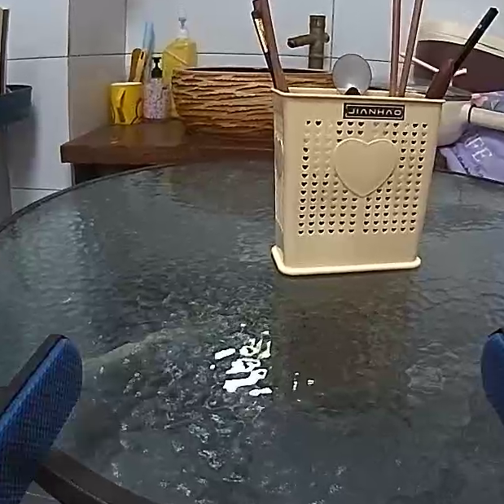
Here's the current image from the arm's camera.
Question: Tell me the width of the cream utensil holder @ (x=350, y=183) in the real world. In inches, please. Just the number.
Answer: 5.3

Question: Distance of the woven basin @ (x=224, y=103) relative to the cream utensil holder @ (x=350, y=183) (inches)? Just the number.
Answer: 24.7

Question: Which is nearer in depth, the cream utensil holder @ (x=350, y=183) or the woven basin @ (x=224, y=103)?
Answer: cream utensil holder

